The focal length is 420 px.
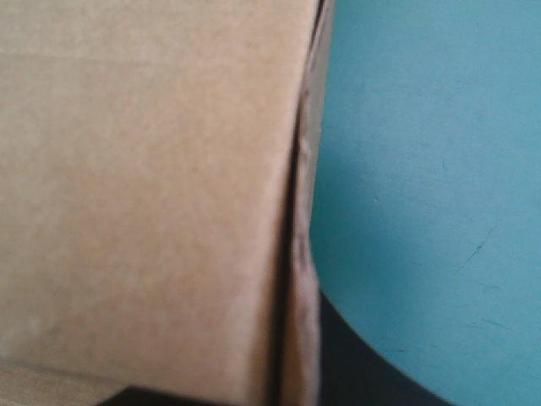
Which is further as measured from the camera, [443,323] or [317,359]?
[443,323]

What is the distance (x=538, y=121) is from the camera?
255mm

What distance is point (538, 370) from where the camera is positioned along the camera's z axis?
248 mm

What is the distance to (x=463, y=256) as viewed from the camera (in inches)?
10.27

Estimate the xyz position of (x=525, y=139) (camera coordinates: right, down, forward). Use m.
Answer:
(0.156, -0.027, 0.256)

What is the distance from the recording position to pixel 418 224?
0.268m

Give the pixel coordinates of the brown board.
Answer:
(144,187)

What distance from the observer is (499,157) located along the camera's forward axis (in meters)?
0.259

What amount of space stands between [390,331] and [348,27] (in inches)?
8.03

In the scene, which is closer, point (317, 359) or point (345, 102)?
point (317, 359)

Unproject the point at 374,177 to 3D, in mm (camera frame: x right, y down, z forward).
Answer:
(69, -4, 277)

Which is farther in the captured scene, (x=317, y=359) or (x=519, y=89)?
(x=519, y=89)

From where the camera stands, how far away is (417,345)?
0.264m

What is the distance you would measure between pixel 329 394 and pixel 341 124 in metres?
0.238

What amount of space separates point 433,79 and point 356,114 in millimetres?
52

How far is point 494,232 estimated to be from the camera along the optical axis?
257 millimetres

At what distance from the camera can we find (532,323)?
250 mm
